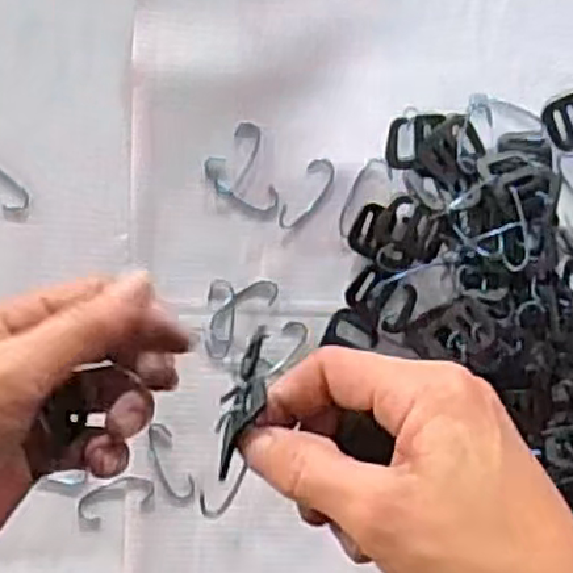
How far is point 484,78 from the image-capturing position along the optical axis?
43.5cm

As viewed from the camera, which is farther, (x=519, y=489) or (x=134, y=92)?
(x=134, y=92)

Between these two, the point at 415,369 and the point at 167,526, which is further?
the point at 167,526

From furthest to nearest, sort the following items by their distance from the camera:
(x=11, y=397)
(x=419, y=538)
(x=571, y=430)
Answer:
(x=571, y=430), (x=11, y=397), (x=419, y=538)

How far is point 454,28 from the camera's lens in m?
0.435

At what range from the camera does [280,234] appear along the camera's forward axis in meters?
0.434

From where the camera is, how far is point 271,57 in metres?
0.434

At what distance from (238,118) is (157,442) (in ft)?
0.527

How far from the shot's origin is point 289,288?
433 millimetres

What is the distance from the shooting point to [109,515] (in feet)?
1.408

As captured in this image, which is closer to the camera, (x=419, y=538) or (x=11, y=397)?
(x=419, y=538)

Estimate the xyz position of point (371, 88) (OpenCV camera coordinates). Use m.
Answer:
(0.041, -0.096, 0.435)

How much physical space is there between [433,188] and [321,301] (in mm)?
77

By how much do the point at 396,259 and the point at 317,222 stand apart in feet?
0.138

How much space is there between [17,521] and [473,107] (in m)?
0.297

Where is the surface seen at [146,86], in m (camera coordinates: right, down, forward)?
(-0.068, -0.097, 0.433)

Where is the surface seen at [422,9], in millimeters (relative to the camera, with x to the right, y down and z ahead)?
(66, -134, 435)

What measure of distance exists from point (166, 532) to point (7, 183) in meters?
0.185

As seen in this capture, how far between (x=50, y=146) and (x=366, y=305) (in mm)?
171

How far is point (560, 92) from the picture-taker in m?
0.437

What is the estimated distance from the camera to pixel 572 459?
1.387ft

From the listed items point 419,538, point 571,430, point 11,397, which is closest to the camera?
point 419,538

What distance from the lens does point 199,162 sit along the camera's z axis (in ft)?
1.422
